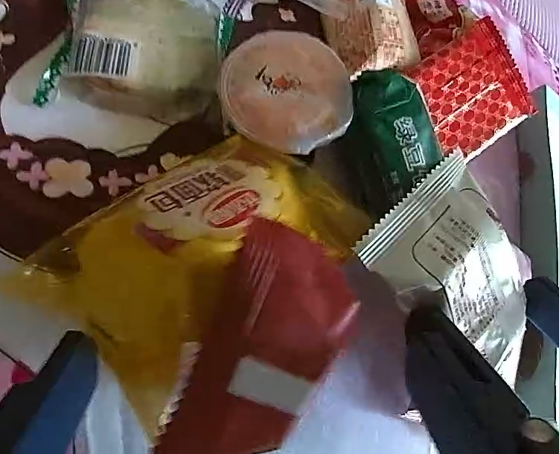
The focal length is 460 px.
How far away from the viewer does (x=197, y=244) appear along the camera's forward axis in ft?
0.336

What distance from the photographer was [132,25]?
0.487 feet

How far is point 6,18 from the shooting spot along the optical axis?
0.144 m

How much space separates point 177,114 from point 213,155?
37mm

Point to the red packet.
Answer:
(266,360)

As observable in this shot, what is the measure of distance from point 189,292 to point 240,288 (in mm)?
12

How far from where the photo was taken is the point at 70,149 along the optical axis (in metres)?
0.144

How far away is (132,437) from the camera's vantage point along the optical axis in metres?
0.124

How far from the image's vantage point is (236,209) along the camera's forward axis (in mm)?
116

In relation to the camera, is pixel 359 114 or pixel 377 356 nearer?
pixel 359 114

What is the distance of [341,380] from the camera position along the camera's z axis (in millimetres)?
167

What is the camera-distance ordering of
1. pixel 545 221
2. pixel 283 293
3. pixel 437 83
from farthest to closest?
pixel 545 221, pixel 437 83, pixel 283 293

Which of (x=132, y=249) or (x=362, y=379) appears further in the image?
(x=362, y=379)

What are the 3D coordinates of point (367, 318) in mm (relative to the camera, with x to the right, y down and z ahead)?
(36, 37, 181)

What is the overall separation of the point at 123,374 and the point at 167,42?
11.8 centimetres

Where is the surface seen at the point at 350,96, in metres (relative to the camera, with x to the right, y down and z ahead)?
(0.026, -0.046, 0.157)

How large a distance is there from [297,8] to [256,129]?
11.0 cm

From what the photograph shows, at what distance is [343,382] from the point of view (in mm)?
167
